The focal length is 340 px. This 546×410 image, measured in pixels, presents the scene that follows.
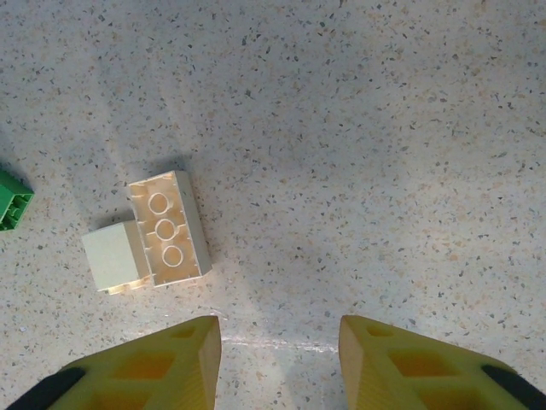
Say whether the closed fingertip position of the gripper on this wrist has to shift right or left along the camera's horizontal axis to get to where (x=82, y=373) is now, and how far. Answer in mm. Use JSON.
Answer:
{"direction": "left", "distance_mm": 37}

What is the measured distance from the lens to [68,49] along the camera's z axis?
0.22 meters

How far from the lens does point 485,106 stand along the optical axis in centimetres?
18.5

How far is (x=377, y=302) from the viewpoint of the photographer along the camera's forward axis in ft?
0.66

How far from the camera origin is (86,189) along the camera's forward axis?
0.23 metres

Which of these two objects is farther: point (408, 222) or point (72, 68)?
point (72, 68)

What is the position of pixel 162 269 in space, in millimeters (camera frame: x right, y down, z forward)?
(-66, 36, 197)

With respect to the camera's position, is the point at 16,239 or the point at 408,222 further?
the point at 16,239

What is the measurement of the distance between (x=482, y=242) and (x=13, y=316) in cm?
31.9

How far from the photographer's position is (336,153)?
0.654ft

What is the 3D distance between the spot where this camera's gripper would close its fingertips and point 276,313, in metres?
0.12

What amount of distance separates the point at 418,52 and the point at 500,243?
119 mm

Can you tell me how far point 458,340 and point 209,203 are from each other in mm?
171

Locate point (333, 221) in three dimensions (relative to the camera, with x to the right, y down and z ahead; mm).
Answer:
(36, 8, 202)

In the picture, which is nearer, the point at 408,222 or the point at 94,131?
the point at 408,222

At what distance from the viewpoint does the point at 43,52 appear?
224 millimetres

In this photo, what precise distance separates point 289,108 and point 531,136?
0.447 feet

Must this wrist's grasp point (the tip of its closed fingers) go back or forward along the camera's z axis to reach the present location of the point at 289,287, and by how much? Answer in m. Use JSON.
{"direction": "forward", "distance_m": 0.116}

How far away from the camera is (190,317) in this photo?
220 mm

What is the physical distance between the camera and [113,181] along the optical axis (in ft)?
0.73

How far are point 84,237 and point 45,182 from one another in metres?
0.06

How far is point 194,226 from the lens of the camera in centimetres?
20.0

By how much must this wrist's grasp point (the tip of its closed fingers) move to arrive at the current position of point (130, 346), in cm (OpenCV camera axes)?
(-3.3, -0.5, -2.1)

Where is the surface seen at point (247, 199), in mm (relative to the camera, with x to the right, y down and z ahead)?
(-17, -6, 209)

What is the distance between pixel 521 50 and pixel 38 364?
0.37 metres
